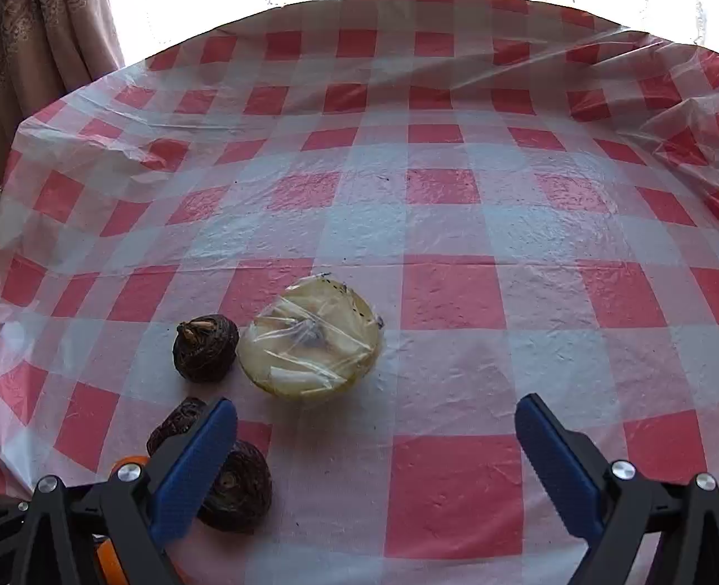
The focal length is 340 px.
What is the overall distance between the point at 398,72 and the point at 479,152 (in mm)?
208

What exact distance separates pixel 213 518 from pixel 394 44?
54.9 cm

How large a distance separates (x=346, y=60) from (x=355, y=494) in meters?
0.51

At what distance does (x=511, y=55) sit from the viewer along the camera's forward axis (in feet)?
1.20

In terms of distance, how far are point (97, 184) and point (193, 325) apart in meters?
0.32

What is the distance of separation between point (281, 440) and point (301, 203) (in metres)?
0.19

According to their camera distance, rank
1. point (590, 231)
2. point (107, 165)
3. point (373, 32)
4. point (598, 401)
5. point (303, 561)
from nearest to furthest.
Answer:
point (303, 561)
point (598, 401)
point (590, 231)
point (107, 165)
point (373, 32)

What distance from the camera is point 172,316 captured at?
0.684 ft

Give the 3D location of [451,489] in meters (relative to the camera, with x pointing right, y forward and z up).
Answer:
(0.037, 0.121, -0.081)

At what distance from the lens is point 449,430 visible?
0.14 m

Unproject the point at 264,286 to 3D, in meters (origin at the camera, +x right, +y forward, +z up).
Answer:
(-0.060, 0.212, 0.004)

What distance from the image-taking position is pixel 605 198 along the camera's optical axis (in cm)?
23.2

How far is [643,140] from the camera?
0.29 m

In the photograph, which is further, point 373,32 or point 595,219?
point 373,32

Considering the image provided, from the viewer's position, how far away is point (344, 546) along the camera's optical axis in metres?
0.11

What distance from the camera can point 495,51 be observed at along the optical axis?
371 millimetres

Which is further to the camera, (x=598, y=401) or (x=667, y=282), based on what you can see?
(x=667, y=282)

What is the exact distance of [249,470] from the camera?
11.9cm

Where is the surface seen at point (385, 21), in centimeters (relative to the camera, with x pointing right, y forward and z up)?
(3.2, 39.3, 40.6)

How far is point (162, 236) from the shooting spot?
278 mm

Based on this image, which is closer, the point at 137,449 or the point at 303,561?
the point at 303,561

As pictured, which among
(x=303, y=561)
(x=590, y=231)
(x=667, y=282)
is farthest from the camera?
(x=590, y=231)

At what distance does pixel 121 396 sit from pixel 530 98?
54.7 centimetres
